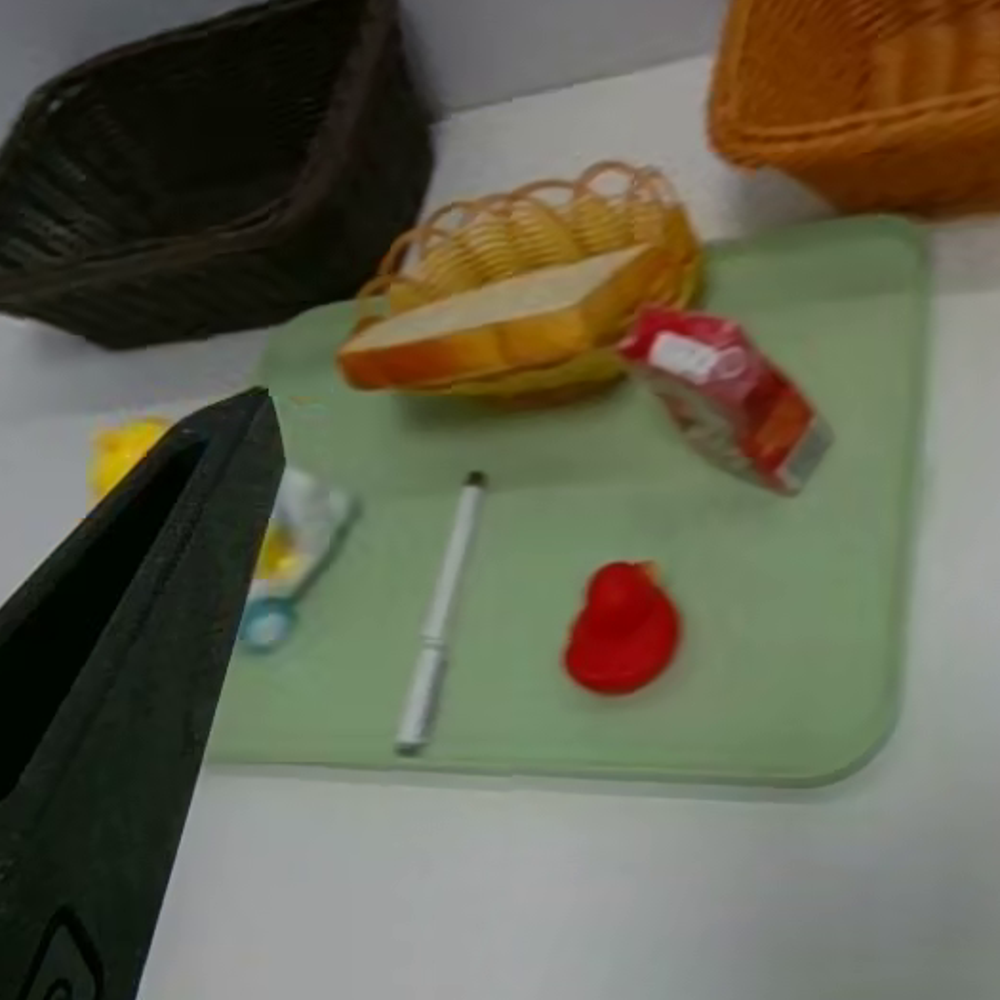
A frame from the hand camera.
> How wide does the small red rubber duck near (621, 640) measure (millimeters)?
~38 millimeters
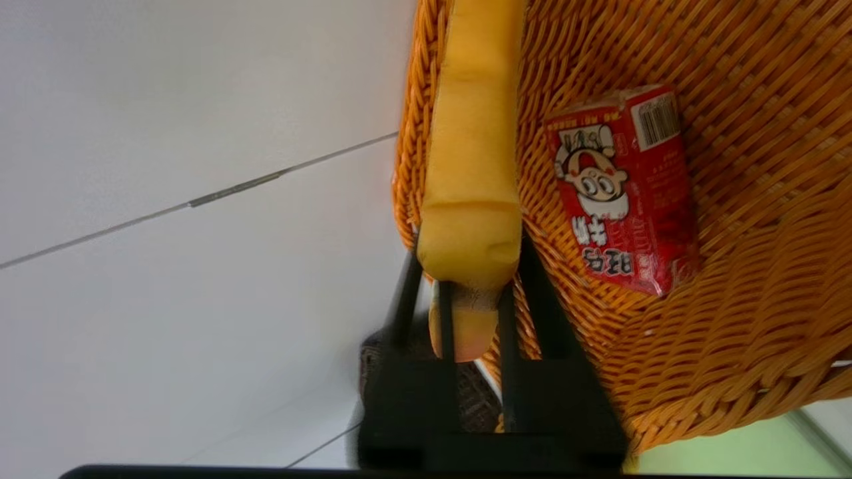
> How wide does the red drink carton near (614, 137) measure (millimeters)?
~55 millimeters
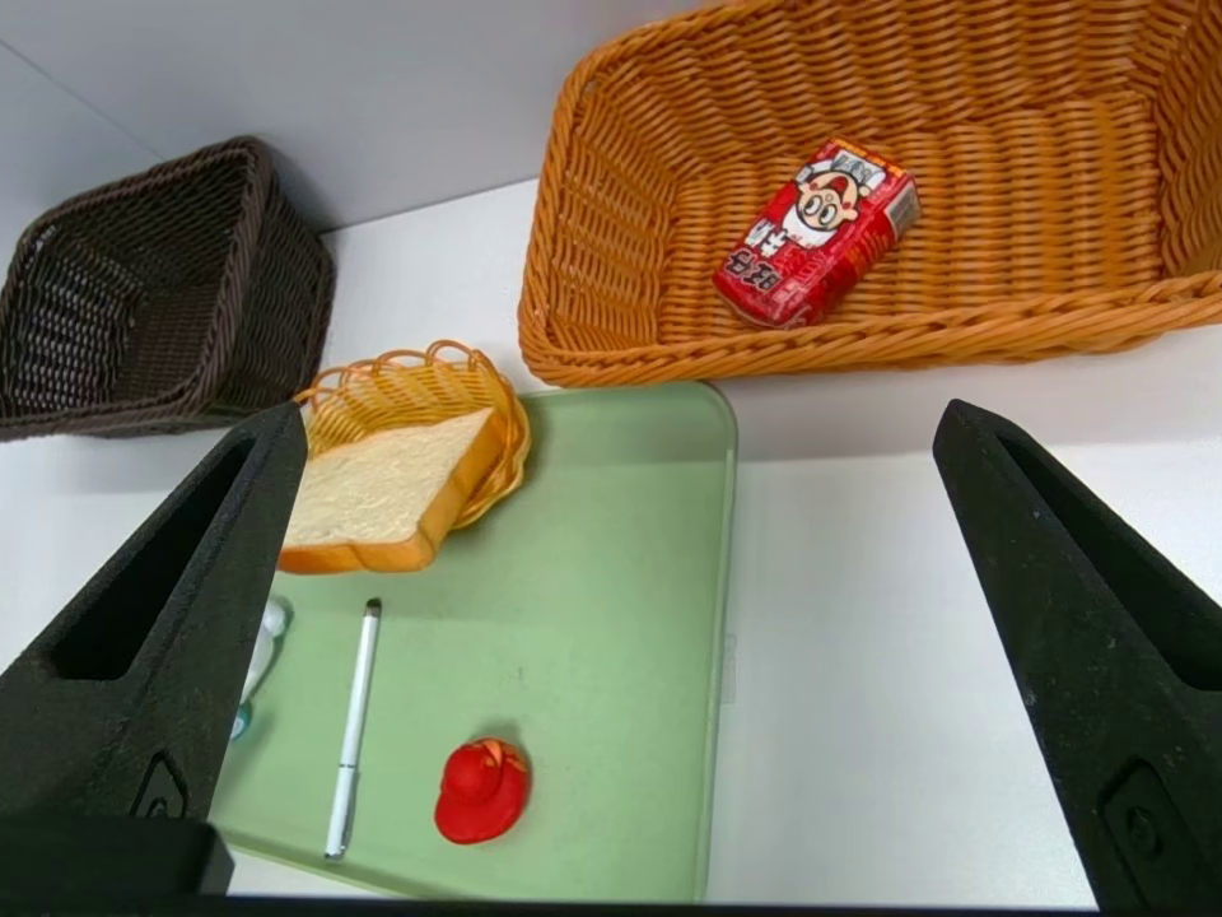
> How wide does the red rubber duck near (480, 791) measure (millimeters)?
~41 millimeters
